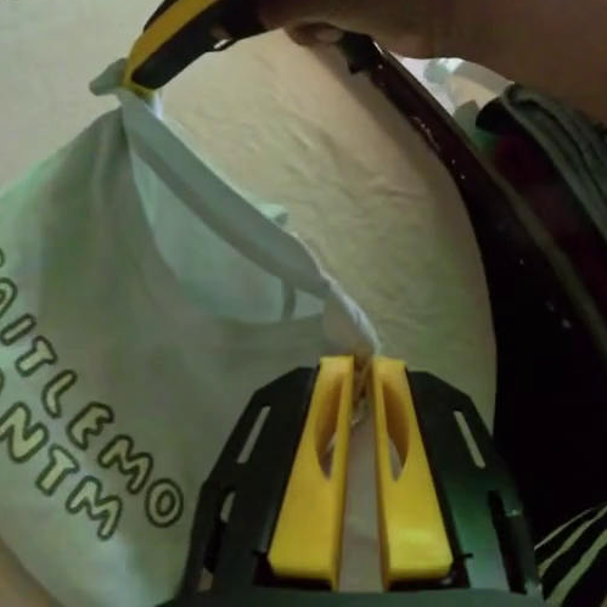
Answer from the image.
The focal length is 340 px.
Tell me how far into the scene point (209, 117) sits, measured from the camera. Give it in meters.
About 0.368 m.

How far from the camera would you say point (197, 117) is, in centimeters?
About 36.3 cm.

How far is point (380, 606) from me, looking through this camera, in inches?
About 1.6 in.

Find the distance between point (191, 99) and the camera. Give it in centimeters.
About 37.3 cm.

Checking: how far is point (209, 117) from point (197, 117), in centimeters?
About 1.4 cm.

